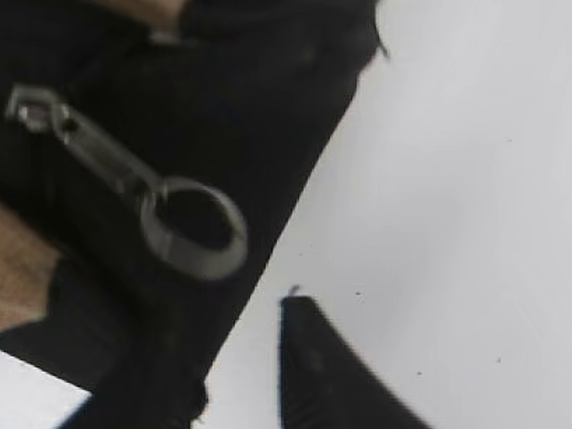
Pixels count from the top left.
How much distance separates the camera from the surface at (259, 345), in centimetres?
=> Approx. 30.6cm
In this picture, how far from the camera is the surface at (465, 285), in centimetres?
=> Approx. 31.4cm
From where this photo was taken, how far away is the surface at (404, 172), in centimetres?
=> Approx. 30.9cm
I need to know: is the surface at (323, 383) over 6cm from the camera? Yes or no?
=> Yes
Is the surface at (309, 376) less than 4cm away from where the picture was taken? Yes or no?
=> No
